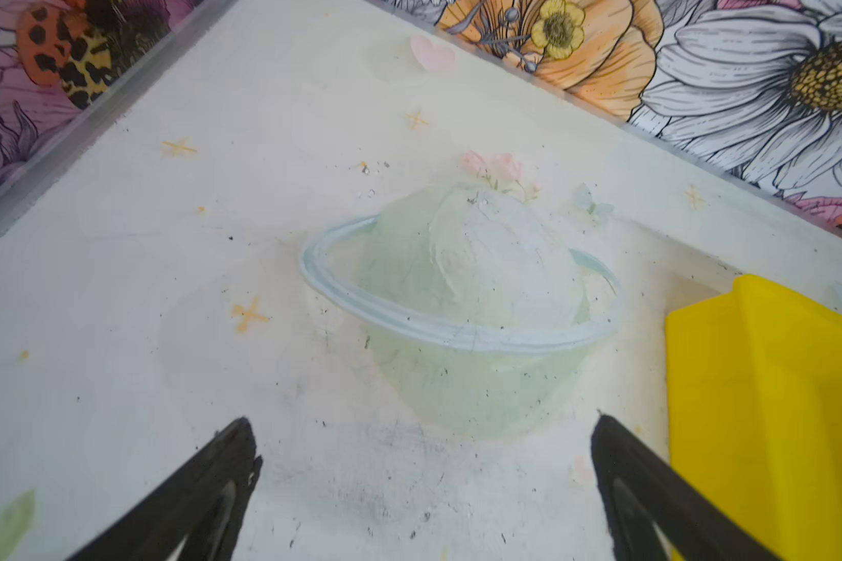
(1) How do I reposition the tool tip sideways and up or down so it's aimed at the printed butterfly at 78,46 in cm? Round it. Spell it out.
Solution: Left twenty-eight centimetres, up ten centimetres.
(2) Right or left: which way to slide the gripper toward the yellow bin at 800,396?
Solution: Right.
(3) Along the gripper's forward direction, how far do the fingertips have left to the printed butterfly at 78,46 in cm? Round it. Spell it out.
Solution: Twenty-six centimetres.
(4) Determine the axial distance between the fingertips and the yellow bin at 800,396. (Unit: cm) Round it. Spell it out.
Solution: Sixteen centimetres.
